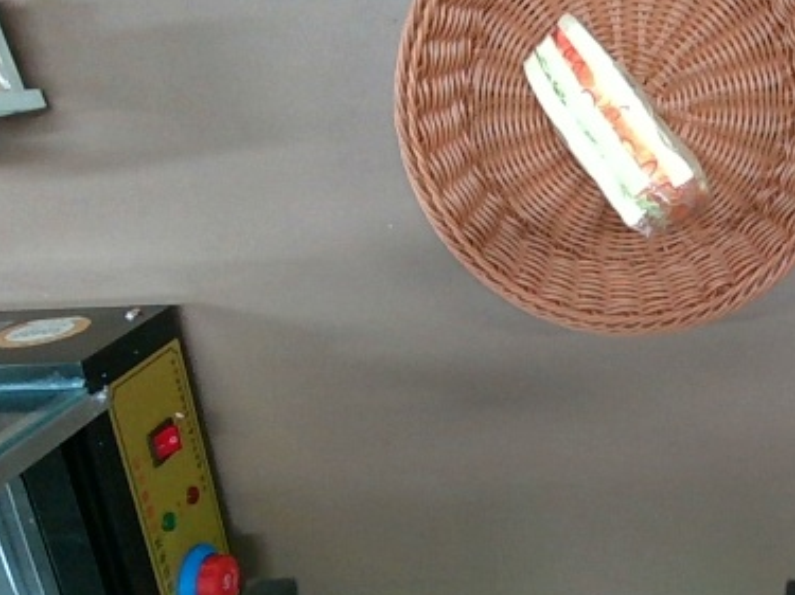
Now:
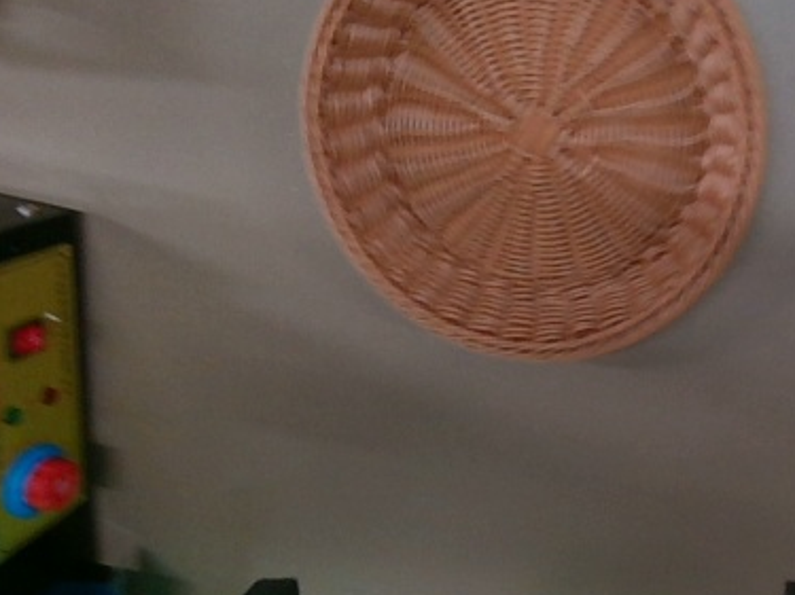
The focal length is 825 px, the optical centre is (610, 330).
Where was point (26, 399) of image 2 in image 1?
[176, 501]
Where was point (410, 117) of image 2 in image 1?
[495, 123]
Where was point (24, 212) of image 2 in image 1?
[130, 317]
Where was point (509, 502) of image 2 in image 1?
[667, 482]
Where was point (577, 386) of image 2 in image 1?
[712, 348]
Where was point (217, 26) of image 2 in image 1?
[281, 83]
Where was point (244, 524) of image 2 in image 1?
[404, 575]
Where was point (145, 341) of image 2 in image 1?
[268, 419]
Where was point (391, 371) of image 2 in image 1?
[523, 383]
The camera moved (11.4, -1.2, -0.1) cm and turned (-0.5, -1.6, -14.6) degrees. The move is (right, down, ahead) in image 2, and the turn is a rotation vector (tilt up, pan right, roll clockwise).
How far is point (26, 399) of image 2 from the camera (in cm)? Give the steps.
Same point in image 1: (176, 501)
Lens distortion: small
Without the rotation = (176, 501) rotated by (0.5, 1.6, 14.6) degrees = (178, 381)
Parallax in x = 178 - 26 = 152 px
Pixels from centre = 178 - 610 = -432 px
Depth = (focal length × move right - pixels from centre × move ahead) / parallax = (825 × 11.4 - (-432) × (-0.1)) / 152 = (9405 - 43.2) / 152 = 9361.8 / 152 = 61.6 cm
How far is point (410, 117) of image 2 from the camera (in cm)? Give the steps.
Same point in image 1: (495, 123)
Lens distortion: small
Without the rotation = (495, 123) rotated by (0.5, 1.6, 14.6) degrees = (575, 97)
Parallax in x = 575 - 410 = 165 px
Pixels from centre = 575 - 610 = -35 px
Depth = (focal length × move right - pixels from centre × move ahead) / parallax = (825 × 11.4 - (-35) × (-0.1)) / 165 = (9405 - 3.5) / 165 = 9401.5 / 165 = 57.0 cm
